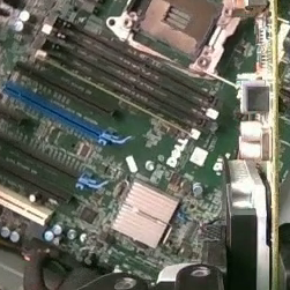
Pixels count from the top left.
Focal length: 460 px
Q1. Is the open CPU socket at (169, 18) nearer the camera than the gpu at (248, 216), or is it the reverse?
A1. gpu

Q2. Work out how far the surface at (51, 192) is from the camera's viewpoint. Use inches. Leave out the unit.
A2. 15.9

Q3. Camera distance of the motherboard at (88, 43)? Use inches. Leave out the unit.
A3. 15.3

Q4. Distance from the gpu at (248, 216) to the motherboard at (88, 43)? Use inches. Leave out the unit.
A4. 11.4

